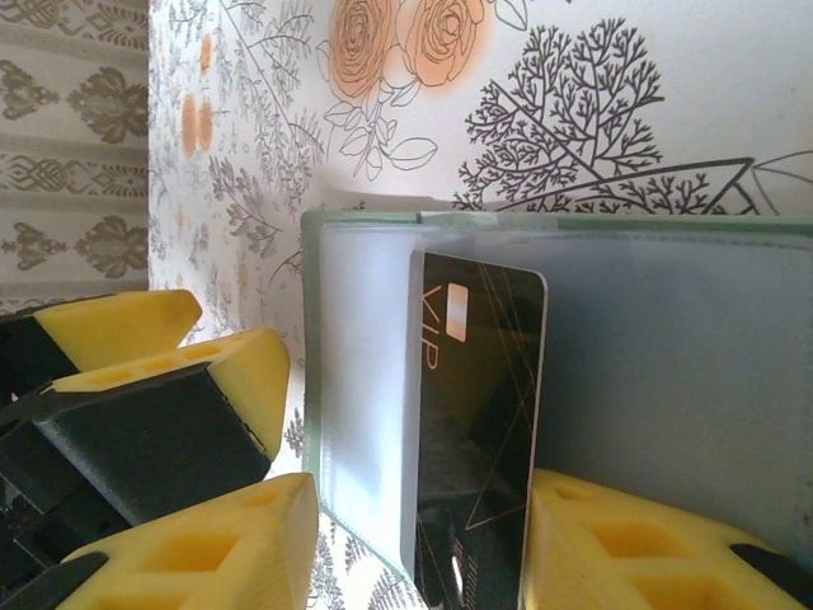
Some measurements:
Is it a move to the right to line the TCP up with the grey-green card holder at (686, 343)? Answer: yes
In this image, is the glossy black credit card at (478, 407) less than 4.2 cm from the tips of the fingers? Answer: yes
